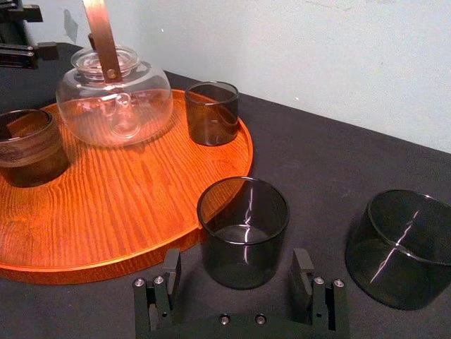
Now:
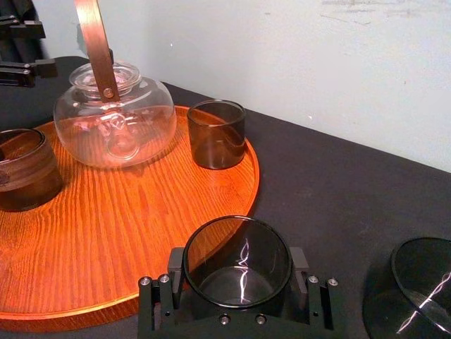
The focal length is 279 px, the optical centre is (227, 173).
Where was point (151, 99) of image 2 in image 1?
[150, 82]
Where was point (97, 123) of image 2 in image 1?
[99, 103]
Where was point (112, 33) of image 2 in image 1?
hidden
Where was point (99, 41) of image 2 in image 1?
[103, 23]
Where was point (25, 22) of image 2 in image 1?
[23, 5]
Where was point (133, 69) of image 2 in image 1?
[131, 53]
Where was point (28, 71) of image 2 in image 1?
[32, 53]
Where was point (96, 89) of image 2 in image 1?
[98, 70]
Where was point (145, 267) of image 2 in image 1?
[155, 229]
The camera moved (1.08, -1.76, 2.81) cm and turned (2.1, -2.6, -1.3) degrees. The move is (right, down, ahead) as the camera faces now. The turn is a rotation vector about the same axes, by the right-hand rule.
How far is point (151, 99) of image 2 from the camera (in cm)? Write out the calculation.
Match in image 1: (150, 82)
Lens distortion: small
Corrected for the turn = (150, 82) rotated by (-2.1, 2.6, 1.3) degrees = (166, 93)
Parallax in x = 166 - 151 = 15 px
Pixels from centre = 166 - 227 = -61 px
Depth = (focal length * move right - pixels from centre * move ahead) / parallax = (279 * 1.08 - (-61) * 2.81) / 15 = (301.32 - (-171.41)) / 15 = 472.73 / 15 = 31.5 cm
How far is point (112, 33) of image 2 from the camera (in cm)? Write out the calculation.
Match in image 1: hidden, so can't triangulate
Depth by eye ~ 61.4 cm
